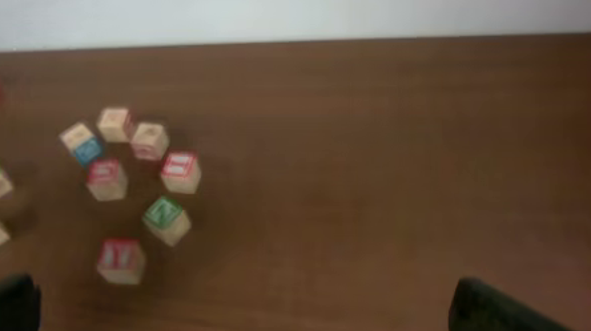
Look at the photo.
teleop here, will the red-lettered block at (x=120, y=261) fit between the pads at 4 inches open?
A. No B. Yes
B
